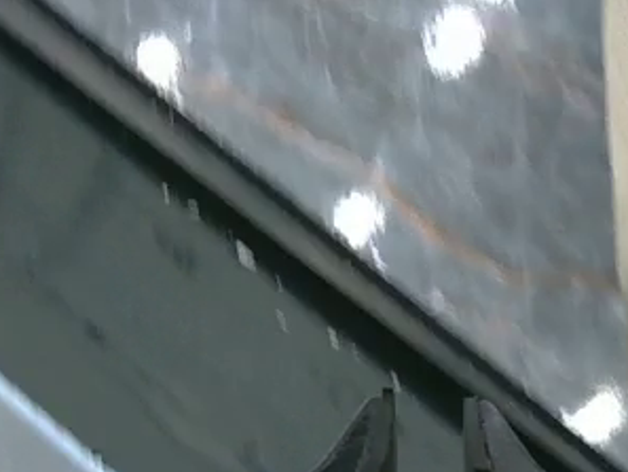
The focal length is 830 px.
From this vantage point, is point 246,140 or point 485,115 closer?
point 485,115

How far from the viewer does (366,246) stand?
0.185 metres

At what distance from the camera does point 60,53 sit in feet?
0.706

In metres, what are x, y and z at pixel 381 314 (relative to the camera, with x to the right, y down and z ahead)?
(0.016, 0.018, 0.192)

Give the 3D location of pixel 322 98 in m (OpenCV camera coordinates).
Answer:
(0.002, -0.028, 0.175)

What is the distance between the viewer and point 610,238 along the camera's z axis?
0.493 feet

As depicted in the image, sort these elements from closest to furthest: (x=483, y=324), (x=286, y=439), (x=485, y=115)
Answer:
(x=485, y=115) < (x=483, y=324) < (x=286, y=439)

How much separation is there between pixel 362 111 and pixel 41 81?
0.094 metres

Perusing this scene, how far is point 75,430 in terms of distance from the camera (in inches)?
11.14

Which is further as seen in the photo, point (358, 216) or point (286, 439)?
point (286, 439)

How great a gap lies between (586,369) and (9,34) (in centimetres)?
16.2

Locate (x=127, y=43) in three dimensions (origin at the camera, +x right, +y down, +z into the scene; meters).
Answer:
(-0.041, -0.043, 0.200)

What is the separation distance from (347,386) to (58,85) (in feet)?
0.340

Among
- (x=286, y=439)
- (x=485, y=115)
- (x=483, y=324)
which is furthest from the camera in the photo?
(x=286, y=439)

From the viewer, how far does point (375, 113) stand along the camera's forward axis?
17.0cm

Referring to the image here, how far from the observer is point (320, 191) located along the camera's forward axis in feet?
0.610

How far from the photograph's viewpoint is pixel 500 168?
158 millimetres

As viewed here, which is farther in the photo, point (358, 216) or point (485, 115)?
point (358, 216)

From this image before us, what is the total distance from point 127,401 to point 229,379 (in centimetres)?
4.6

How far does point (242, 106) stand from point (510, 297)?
72mm

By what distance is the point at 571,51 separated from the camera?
0.462 ft

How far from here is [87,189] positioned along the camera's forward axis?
22.8 cm
